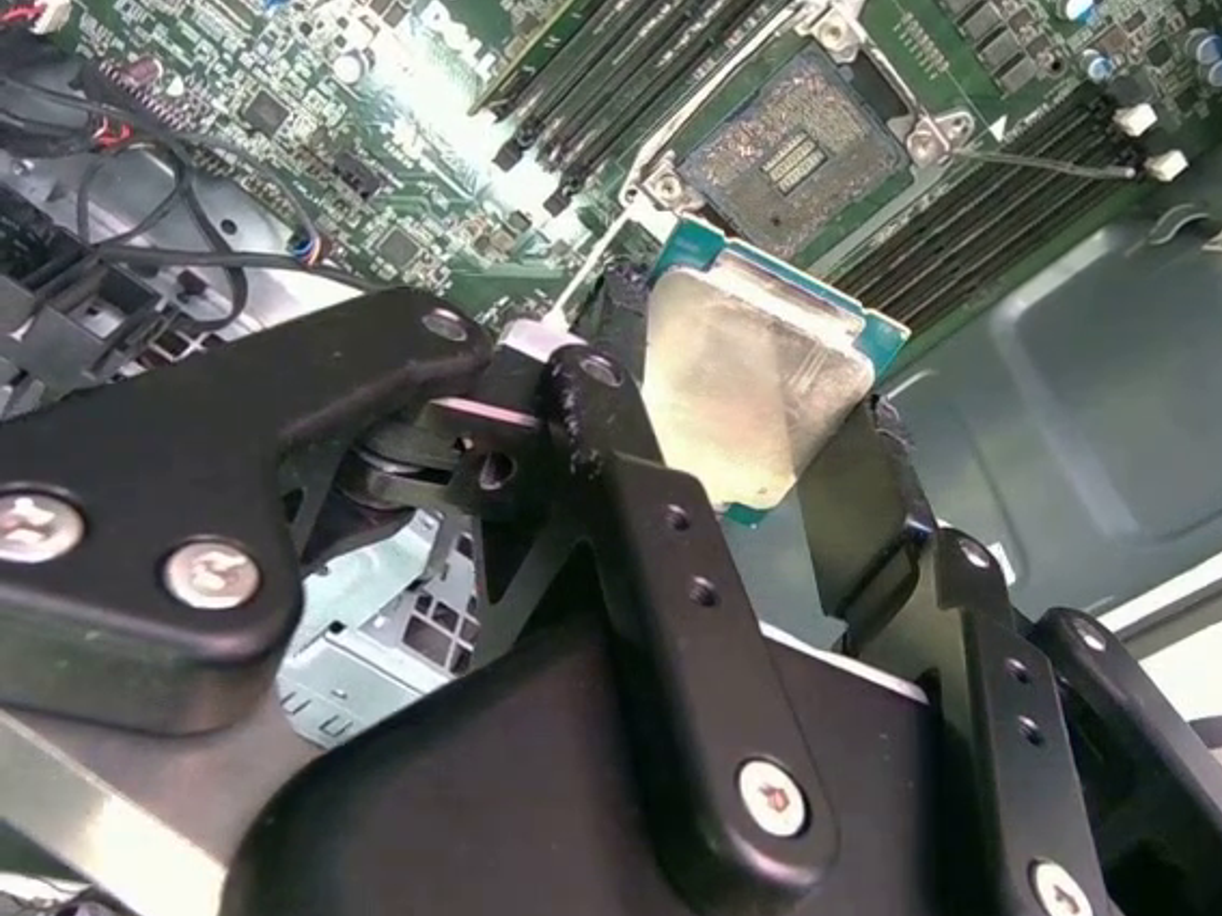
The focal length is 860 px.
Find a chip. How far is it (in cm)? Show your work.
Pixel: (807, 149)
Endpoints: (744, 105), (839, 212)
Size in pixels = √((839 - 744)² + (212 - 105)²) = 143 px
Actual size ≈ 4.7 cm
Distance = focal length × actual size / size in pixels = 860 × 4.7 / 143 = 28.3 cm
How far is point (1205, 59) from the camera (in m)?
0.257
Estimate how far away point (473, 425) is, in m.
0.106
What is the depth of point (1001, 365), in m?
0.292
